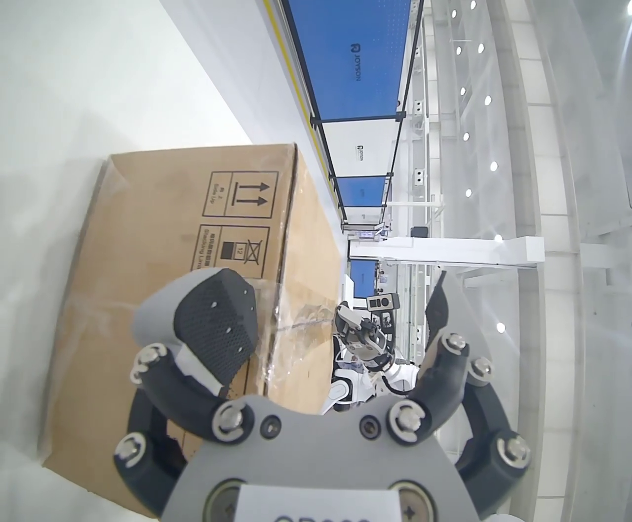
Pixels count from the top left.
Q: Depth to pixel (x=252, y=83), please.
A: 4.9ft
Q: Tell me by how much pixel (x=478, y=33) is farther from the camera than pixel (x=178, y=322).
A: 25.8ft
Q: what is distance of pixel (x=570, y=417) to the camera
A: 17.3ft
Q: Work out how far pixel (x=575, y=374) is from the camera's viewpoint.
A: 17.8ft
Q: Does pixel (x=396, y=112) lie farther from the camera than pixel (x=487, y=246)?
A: No
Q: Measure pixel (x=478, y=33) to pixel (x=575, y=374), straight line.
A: 38.3ft
